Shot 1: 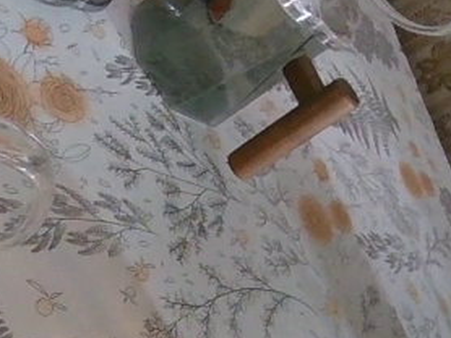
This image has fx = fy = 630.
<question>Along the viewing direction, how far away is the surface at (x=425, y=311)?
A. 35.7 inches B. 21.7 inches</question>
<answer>B</answer>
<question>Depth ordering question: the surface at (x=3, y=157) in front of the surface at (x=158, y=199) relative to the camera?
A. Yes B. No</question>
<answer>A</answer>
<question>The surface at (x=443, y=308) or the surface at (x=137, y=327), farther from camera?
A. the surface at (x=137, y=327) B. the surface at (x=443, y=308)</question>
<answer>B</answer>
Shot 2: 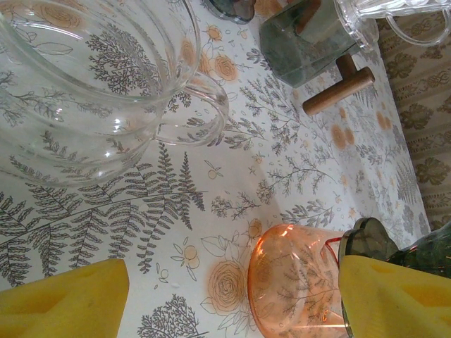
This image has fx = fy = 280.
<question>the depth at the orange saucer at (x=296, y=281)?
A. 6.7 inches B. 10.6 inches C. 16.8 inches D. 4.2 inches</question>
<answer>B</answer>
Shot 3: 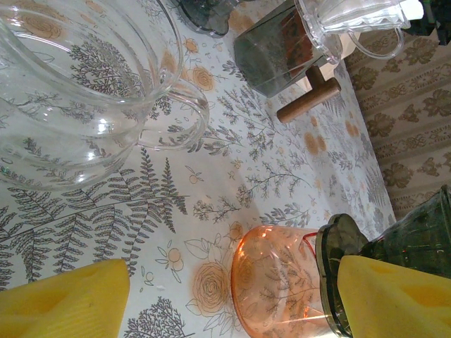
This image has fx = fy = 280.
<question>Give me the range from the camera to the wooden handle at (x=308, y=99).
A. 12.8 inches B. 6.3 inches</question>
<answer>A</answer>
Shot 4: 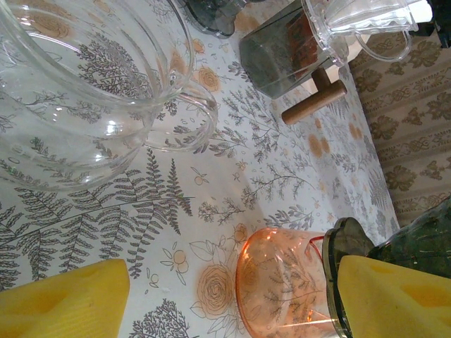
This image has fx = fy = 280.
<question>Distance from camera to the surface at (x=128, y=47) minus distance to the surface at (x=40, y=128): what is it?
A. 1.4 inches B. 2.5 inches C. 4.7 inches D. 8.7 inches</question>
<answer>B</answer>
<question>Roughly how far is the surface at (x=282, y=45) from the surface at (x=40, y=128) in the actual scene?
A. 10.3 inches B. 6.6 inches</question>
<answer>A</answer>
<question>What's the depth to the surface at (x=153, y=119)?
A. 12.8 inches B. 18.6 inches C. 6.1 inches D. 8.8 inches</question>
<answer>D</answer>
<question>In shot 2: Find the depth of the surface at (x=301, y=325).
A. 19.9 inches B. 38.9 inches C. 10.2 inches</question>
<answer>C</answer>
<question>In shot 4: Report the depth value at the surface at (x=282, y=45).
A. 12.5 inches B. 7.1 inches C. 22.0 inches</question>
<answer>A</answer>
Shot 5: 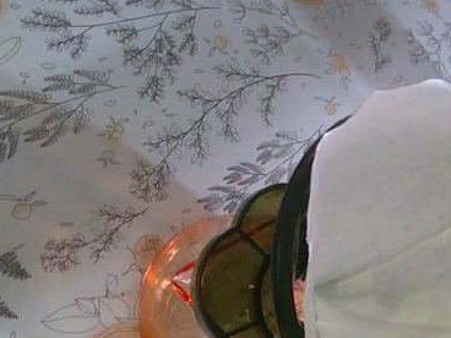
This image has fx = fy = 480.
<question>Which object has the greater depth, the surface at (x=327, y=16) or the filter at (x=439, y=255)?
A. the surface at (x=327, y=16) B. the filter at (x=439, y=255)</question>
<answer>A</answer>
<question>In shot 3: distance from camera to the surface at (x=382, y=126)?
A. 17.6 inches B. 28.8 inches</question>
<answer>B</answer>
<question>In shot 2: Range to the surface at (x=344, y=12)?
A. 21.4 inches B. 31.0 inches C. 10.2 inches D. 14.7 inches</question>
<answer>C</answer>
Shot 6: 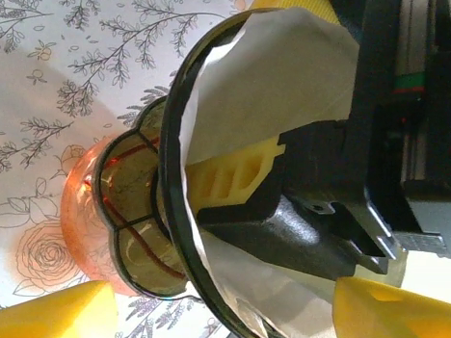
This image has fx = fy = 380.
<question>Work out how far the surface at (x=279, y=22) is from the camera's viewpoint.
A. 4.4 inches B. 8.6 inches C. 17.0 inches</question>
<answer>A</answer>
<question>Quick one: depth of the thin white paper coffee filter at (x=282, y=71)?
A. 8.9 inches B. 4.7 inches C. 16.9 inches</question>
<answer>B</answer>
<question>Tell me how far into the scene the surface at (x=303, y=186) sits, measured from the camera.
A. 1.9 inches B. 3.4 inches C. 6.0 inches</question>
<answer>B</answer>
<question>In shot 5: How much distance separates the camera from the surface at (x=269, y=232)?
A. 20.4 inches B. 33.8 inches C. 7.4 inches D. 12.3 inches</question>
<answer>C</answer>
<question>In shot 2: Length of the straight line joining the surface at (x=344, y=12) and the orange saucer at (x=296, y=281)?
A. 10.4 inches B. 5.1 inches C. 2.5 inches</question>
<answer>A</answer>
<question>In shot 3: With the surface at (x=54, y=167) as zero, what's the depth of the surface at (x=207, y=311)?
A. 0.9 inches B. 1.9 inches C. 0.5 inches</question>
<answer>B</answer>
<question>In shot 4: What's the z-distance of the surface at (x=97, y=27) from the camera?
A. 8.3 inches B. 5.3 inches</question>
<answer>A</answer>
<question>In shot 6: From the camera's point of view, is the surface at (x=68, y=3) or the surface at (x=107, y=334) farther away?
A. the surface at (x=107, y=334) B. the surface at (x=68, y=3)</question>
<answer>B</answer>
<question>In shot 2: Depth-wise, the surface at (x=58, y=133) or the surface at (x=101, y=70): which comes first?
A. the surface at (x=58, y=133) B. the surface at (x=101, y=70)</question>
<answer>A</answer>
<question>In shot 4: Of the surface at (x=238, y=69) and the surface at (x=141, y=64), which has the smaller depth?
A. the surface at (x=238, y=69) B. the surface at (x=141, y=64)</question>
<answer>B</answer>
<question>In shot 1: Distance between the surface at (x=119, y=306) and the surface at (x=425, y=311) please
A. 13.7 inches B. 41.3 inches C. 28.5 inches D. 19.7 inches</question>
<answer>A</answer>
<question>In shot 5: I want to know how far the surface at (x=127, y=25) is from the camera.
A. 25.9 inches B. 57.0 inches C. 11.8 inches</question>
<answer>C</answer>
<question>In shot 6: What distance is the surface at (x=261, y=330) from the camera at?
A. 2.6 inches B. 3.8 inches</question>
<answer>B</answer>
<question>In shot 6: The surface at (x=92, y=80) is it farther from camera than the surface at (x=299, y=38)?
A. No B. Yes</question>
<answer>B</answer>
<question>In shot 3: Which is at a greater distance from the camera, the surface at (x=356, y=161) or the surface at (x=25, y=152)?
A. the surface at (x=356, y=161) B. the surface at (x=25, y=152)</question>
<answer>A</answer>
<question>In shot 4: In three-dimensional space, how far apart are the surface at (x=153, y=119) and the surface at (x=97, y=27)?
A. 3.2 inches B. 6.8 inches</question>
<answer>A</answer>
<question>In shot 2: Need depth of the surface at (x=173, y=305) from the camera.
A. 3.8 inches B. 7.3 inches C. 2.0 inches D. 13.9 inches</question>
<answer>B</answer>
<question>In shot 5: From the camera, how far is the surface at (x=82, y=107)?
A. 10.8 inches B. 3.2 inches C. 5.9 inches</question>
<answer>A</answer>
